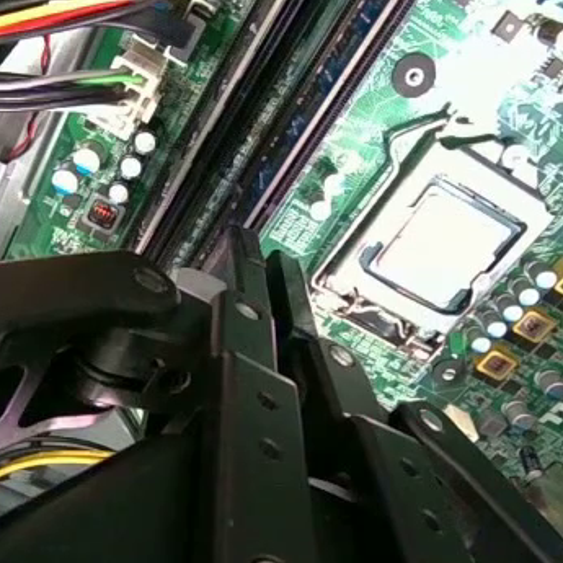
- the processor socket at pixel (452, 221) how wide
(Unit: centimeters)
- Roughly 6.5 centimeters.
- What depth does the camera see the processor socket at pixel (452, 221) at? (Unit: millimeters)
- The camera is 195 millimeters from the processor socket at pixel (452, 221).
